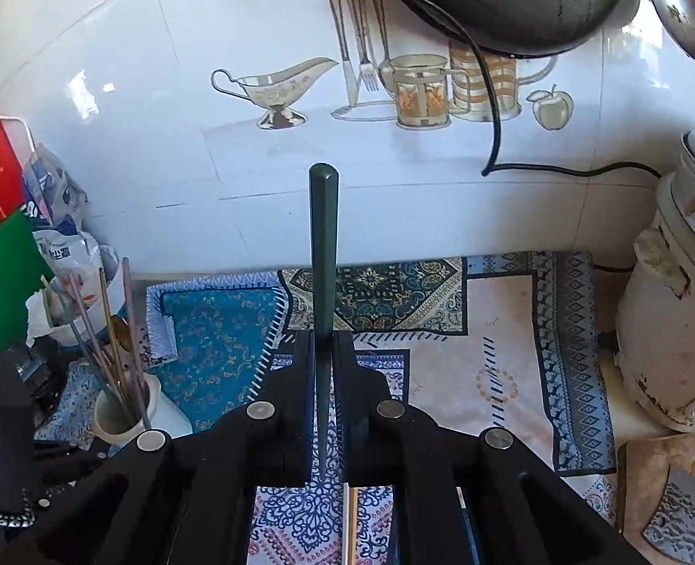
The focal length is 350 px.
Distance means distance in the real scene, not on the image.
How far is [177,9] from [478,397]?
1.697 ft

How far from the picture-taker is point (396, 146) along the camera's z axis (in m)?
0.331

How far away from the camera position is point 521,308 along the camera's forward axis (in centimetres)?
40.4

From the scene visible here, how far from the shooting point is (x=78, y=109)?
1.038 ft

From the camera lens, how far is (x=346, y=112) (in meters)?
0.312

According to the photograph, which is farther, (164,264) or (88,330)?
(164,264)

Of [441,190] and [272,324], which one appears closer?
[441,190]

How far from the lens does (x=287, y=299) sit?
1.610 ft

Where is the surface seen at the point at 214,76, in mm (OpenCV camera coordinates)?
(-134, -210, 292)

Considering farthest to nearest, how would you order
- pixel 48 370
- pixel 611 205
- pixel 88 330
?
1. pixel 48 370
2. pixel 611 205
3. pixel 88 330

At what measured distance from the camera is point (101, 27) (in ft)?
0.785

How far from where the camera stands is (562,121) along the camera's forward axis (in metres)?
0.276

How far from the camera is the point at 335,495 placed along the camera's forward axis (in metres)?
0.299

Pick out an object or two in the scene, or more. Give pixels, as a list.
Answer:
- white rice cooker (694, 323)
- cup (130, 419)
- cleaver (688, 521)
- dark green chopstick (324, 250)

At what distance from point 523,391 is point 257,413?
14.28 inches

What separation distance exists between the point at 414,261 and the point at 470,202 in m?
0.108

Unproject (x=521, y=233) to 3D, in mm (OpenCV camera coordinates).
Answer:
(210, -55, 380)

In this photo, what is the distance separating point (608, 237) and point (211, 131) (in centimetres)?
50.4
